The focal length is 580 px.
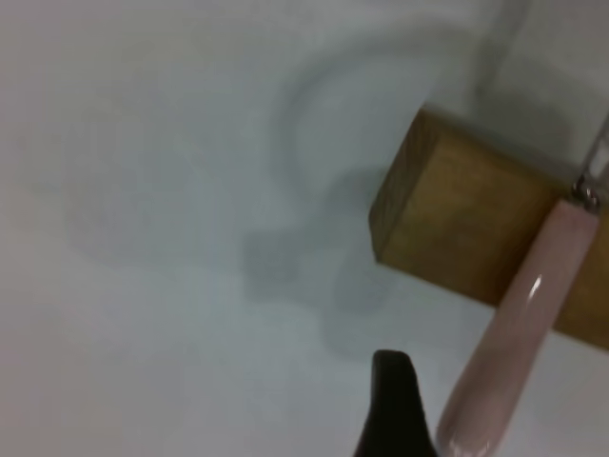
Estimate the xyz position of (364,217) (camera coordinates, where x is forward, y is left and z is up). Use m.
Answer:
(0.169, -0.019, 0.005)

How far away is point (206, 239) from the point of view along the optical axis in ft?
0.568

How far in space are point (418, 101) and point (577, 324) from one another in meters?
0.069

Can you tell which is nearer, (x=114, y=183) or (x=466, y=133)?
(x=466, y=133)

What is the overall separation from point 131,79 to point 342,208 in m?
0.068

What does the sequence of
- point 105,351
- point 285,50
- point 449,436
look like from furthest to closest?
1. point 105,351
2. point 285,50
3. point 449,436

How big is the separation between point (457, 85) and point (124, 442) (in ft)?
0.523

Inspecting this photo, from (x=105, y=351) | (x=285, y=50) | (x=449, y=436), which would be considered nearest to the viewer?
(x=449, y=436)

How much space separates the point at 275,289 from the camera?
0.178 m

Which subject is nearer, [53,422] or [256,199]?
[256,199]

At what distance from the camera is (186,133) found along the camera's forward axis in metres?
0.162

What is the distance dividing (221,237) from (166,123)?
0.119 feet

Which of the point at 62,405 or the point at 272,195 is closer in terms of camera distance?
the point at 272,195

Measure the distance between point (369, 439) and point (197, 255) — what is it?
0.100 meters

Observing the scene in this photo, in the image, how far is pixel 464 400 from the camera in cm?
13.0

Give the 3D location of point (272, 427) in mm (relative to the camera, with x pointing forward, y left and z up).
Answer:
(198, 9, -66)

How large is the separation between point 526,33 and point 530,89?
0.014 m

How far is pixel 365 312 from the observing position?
0.590 feet

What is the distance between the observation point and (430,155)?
0.135 metres

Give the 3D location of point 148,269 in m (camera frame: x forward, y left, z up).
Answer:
(0.178, 0.046, -0.011)

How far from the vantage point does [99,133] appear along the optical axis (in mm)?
163

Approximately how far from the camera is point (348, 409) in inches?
7.62

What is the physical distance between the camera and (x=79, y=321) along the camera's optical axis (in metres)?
0.186
